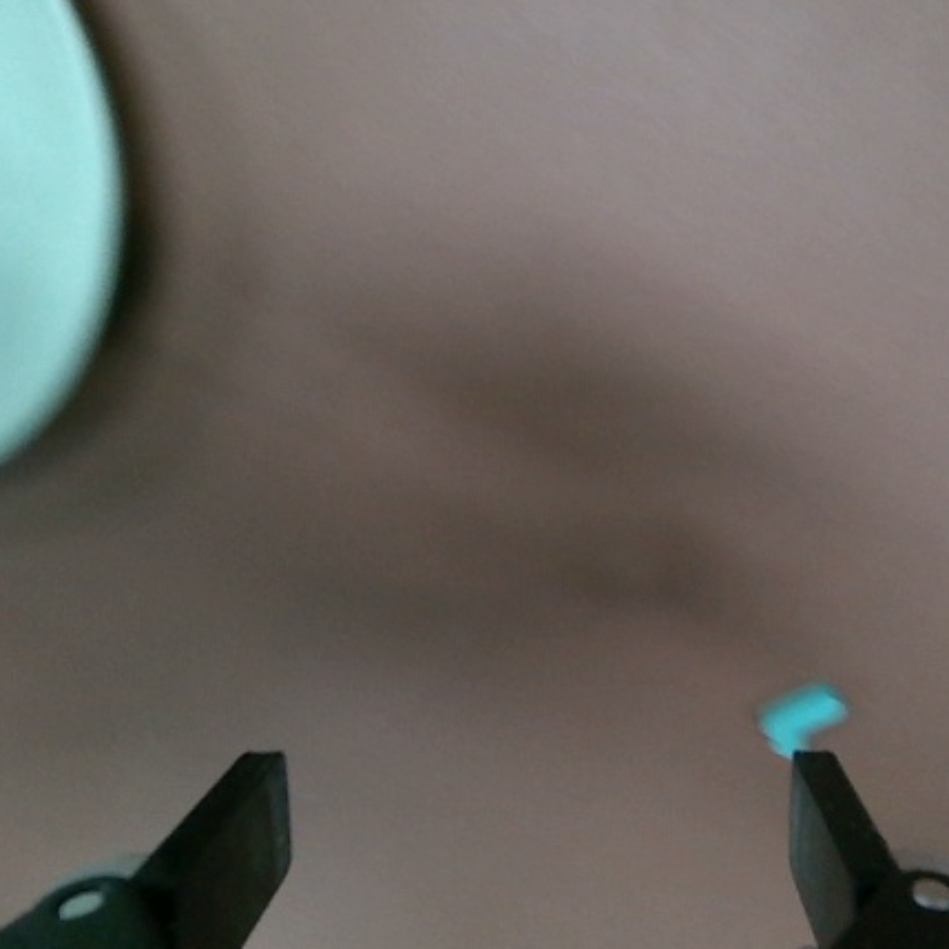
how much do we shift the wrist sideways to center the fingers on the green plate near x=1, y=160
(in inches) A rough figure will do. Leave out the unit. Count right as positive. -6
Tell me whether the green plate near x=1, y=160 is above or below the gripper axis in the wrist view, and how far. (in inches) A rough figure will do. Leave out the unit. Positive means up. 5
By how much should the gripper move forward to bring its tips level with the green plate near x=1, y=160 (inches)? A rough figure will do. Leave out the unit. 3
